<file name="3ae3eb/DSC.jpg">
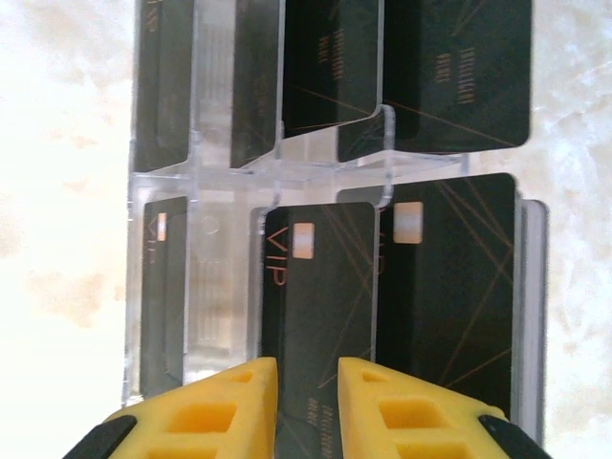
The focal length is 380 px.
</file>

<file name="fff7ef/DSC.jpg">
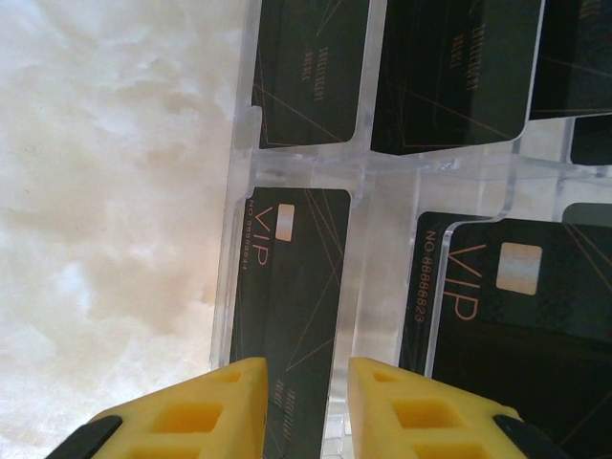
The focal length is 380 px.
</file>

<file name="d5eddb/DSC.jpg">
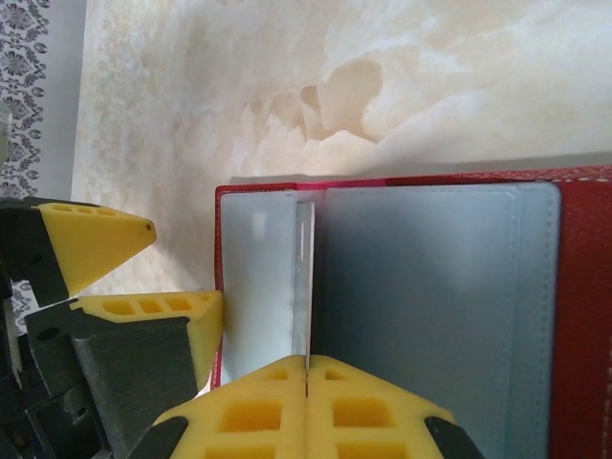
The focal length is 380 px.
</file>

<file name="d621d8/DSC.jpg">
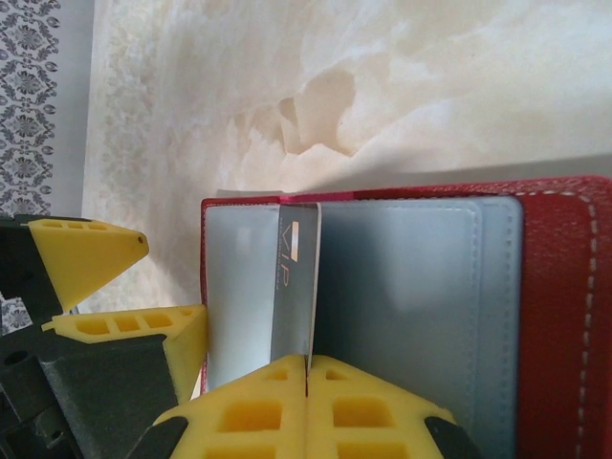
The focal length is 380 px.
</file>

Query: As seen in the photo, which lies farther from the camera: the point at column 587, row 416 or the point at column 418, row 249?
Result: The point at column 418, row 249.
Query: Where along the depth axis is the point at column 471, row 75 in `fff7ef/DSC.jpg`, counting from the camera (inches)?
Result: ~3.3 inches.
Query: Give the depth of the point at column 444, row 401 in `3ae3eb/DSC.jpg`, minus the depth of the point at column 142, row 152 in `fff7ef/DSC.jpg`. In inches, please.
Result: -2.4 inches.
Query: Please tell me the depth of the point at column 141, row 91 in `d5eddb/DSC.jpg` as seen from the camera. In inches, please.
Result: ~11.8 inches.
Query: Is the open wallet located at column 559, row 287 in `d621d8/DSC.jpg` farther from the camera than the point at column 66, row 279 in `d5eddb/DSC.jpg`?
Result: No.
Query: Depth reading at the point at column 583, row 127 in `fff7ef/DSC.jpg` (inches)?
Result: ~3.0 inches.
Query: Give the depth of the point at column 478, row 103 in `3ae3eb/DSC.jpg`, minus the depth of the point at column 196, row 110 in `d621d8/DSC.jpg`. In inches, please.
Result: -4.4 inches.
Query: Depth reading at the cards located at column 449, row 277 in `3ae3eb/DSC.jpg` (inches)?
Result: ~3.4 inches.
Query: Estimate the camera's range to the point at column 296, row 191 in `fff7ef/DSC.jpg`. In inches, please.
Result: ~4.2 inches.
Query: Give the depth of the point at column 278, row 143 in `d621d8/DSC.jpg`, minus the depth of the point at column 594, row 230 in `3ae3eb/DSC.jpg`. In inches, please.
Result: -3.7 inches.
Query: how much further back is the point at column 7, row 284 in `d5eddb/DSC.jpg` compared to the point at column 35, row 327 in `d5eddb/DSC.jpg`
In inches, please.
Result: ~1.7 inches.
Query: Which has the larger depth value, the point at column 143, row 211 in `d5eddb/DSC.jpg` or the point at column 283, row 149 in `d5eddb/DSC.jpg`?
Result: The point at column 143, row 211 in `d5eddb/DSC.jpg`.
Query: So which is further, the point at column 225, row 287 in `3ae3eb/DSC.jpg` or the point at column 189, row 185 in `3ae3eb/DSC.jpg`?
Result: The point at column 225, row 287 in `3ae3eb/DSC.jpg`.
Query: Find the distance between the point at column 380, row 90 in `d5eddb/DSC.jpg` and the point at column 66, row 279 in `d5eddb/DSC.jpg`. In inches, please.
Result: ~8.2 inches.
